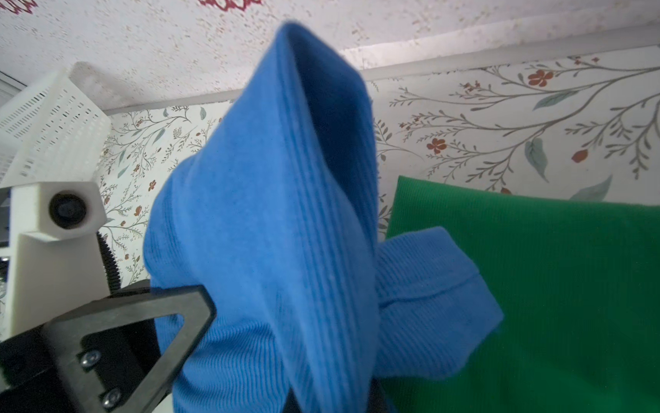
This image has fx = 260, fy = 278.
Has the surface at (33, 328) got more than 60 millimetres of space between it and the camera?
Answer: Yep
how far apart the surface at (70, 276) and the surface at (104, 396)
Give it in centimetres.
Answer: 6.9
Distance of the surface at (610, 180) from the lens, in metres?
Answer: 0.166
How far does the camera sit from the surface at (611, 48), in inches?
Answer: 7.7
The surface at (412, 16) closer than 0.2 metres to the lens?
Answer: Nope
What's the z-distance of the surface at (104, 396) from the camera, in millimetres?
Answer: 131
